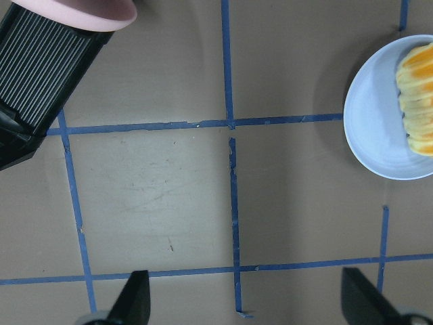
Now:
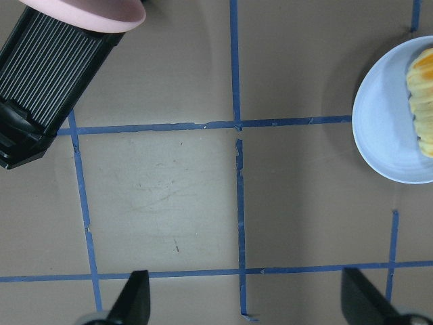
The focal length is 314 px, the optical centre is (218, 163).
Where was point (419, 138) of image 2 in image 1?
[408, 135]
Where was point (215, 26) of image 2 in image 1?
[207, 24]
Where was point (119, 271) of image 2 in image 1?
[113, 272]
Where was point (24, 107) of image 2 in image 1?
[12, 107]
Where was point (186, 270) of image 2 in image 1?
[180, 269]
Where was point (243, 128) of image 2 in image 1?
[236, 126]
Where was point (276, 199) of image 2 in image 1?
[269, 197]
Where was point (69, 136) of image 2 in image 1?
[59, 136]
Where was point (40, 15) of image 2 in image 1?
[27, 12]
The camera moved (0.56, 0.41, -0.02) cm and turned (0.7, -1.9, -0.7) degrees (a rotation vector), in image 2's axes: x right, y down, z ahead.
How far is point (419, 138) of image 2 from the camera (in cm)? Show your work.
Match in image 1: (408, 135)
Lens distortion: small
Corrected for the turn = (408, 135) rotated by (-0.7, 1.9, 0.7) degrees = (423, 141)
Disparity in x = 423 - 419 = 4 px, too small to triangulate
Estimated depth ≈ 45.3 cm
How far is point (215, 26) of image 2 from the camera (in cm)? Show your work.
Match in image 1: (207, 24)
Lens distortion: small
Corrected for the turn = (207, 24) rotated by (-0.7, 1.9, 0.7) degrees = (219, 29)
Disparity in x = 219 - 215 = 4 px, too small to triangulate
Estimated depth ≈ 42.3 cm
